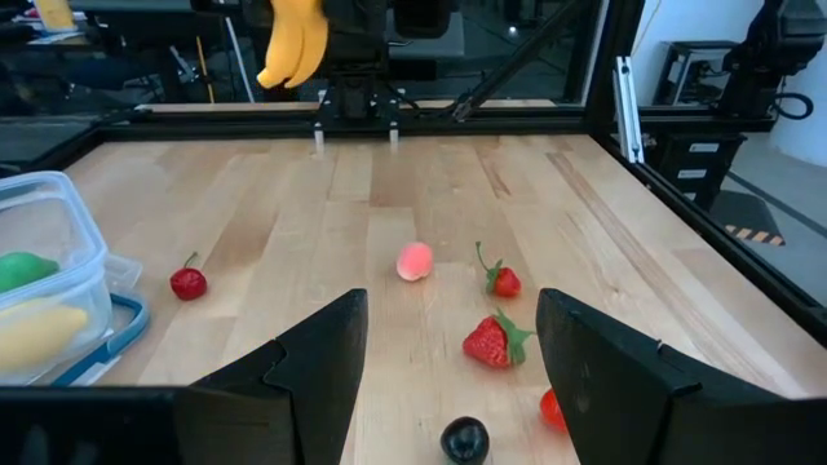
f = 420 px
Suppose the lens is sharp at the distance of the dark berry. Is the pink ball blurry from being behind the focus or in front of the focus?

behind the focus

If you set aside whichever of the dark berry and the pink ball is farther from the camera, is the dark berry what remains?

yes

